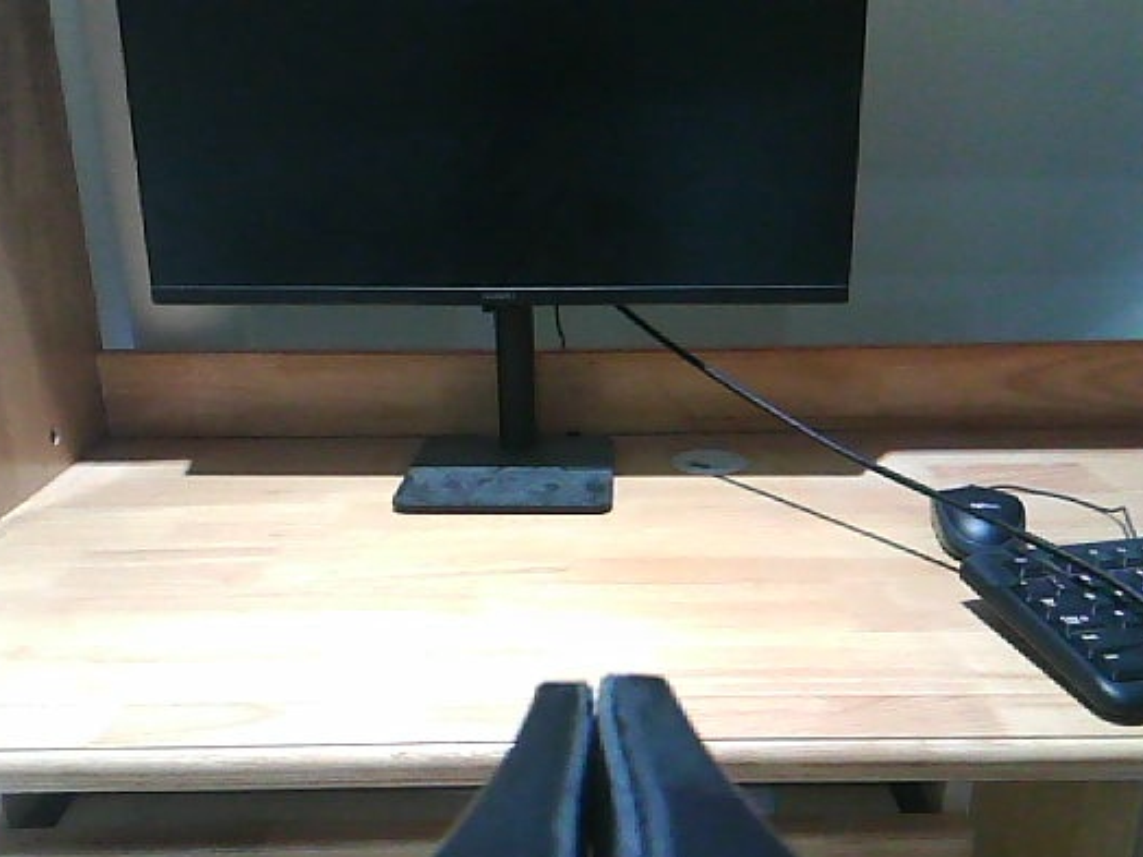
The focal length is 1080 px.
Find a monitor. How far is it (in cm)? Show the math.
Location: (491, 153)
Opposite edges: (149, 257), (851, 257)
Size in the image = 851 - 149 = 702 px
Actual size ≈ 52.7 cm
Depth = focal length × actual size / size in the image = 1080 × 52.7 / 702 = 81.1 cm
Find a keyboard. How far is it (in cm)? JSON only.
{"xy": [1122, 653], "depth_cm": 57.3}
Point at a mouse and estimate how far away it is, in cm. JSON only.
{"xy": [980, 517], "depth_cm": 71.0}
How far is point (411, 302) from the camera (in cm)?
83.6
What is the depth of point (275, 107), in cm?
77.9
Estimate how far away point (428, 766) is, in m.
0.54
